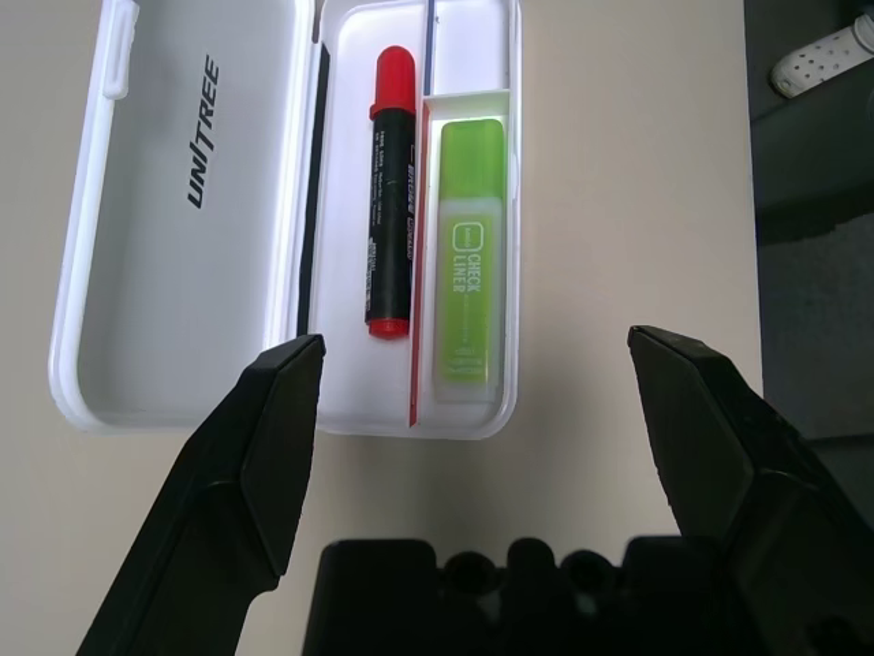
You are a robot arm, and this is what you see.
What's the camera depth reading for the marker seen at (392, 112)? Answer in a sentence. It's roughly 9 inches from the lens.
